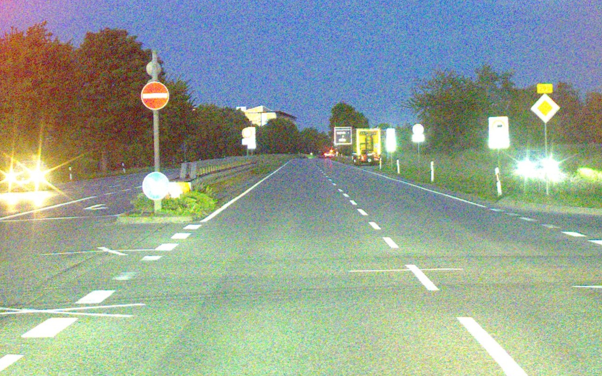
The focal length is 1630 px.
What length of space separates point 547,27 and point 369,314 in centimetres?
3151

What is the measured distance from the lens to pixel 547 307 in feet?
52.7

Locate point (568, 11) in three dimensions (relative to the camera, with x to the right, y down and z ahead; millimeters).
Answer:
(7493, -4905, 45571)

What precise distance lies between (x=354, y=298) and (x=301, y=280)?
2.33 metres

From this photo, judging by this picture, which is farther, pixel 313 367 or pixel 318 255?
pixel 318 255

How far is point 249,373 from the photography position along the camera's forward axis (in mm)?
11196

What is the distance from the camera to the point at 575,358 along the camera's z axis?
39.2 feet

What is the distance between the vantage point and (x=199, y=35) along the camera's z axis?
34719mm

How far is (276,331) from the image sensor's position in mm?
13831

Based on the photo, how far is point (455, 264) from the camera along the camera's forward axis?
21756 mm

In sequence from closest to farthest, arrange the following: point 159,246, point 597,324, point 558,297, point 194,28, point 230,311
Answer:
point 597,324 → point 230,311 → point 558,297 → point 159,246 → point 194,28

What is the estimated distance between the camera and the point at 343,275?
20054mm

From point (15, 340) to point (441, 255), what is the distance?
1172 cm

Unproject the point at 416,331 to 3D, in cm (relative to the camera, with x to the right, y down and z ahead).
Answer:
(98, 121, 1383)

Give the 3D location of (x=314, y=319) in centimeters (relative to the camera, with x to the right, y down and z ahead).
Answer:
(13, 119, 1486)

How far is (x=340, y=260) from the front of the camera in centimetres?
2269

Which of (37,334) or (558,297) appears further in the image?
(558,297)

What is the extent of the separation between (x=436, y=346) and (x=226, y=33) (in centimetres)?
2304

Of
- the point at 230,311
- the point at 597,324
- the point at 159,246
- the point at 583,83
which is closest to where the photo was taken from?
the point at 597,324

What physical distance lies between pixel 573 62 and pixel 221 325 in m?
32.9

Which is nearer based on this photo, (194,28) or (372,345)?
(372,345)

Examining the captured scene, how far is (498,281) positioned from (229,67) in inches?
664

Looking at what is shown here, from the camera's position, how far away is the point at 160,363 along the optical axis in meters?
11.8
